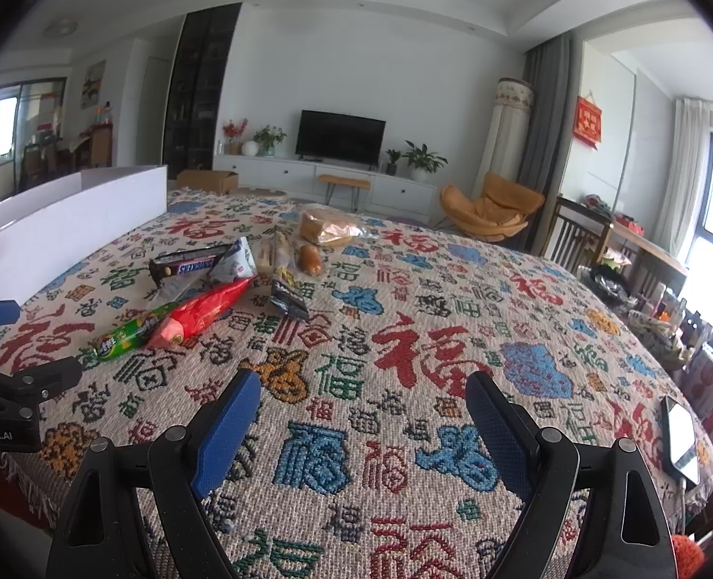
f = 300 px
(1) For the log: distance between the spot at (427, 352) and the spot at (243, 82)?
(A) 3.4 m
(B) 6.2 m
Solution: A
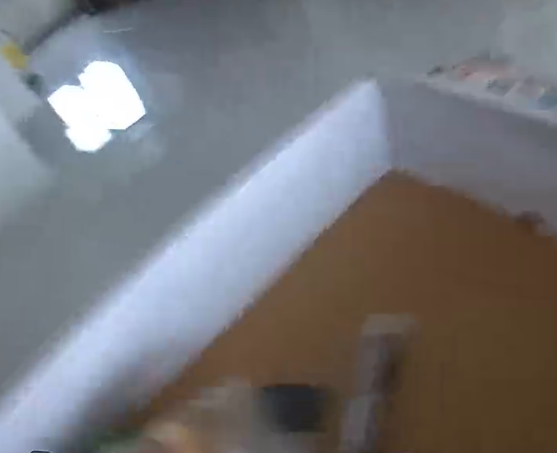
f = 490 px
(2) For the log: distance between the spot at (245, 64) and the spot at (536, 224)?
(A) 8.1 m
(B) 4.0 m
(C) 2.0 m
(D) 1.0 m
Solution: C
